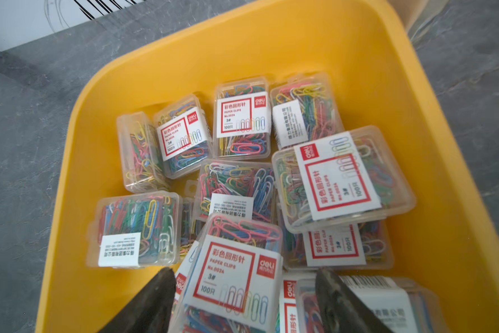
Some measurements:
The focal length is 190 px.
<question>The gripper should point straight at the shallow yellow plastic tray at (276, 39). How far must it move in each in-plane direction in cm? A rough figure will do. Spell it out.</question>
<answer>Two centimetres to the right; eleven centimetres up</answer>
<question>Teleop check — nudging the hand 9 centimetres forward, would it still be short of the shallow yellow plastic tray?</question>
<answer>Yes</answer>
